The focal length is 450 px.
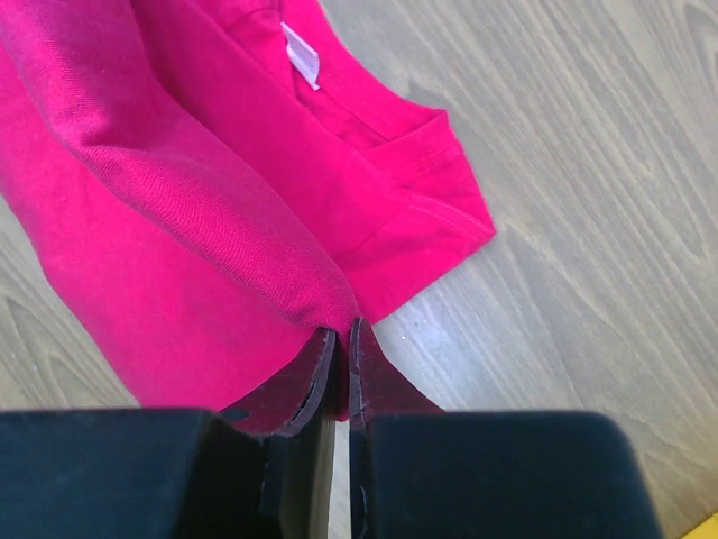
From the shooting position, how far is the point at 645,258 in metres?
0.28

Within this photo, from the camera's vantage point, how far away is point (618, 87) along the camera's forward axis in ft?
0.90

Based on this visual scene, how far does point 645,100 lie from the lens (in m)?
0.28

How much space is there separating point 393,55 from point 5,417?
280 mm

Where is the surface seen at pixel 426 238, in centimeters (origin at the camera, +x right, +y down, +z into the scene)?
(3.8, -2.0, 25.7)

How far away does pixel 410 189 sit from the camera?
0.865ft

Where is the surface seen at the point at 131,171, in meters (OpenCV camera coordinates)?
(-0.071, -0.031, 0.136)

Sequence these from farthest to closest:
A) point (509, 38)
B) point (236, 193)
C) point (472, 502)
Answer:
point (509, 38), point (236, 193), point (472, 502)

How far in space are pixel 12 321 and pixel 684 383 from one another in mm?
428

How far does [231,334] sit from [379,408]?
16.6cm

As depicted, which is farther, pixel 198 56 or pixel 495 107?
pixel 495 107

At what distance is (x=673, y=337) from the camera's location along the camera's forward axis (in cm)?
28.2

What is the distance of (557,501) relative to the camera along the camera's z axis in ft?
0.10

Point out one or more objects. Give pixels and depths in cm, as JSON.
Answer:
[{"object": "shirt", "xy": [168, 202], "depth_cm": 13.6}]

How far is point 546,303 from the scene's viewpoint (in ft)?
0.92

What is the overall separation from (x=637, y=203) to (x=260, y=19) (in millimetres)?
254

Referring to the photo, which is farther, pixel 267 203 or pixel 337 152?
pixel 337 152

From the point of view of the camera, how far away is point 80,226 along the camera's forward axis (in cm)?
22.6
